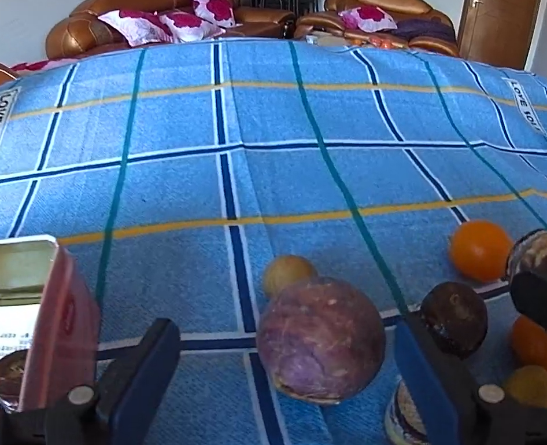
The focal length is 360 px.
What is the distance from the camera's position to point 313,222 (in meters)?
0.21

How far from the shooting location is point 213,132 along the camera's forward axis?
27.5 centimetres

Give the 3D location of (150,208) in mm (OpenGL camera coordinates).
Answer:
(-79, 10, -219)

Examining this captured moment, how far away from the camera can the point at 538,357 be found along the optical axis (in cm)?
12.3

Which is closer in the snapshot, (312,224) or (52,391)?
(52,391)

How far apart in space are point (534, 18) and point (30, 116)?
15.023ft

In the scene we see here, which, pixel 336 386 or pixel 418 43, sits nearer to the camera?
pixel 336 386

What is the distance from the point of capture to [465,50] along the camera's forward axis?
10.728ft

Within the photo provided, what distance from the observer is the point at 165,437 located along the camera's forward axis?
0.380 feet

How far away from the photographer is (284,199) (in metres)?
0.23

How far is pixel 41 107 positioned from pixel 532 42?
179.69 inches

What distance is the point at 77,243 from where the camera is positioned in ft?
0.63

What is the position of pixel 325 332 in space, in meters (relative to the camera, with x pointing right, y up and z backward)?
(0.017, -0.036, -0.111)

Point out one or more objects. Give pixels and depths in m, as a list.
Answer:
- purple taro (320,342): 0.110 m

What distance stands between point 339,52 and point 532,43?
4298mm

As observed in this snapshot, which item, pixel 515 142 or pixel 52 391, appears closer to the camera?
pixel 52 391

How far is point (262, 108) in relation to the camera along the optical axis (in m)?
0.29

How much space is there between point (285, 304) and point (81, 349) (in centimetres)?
8.9
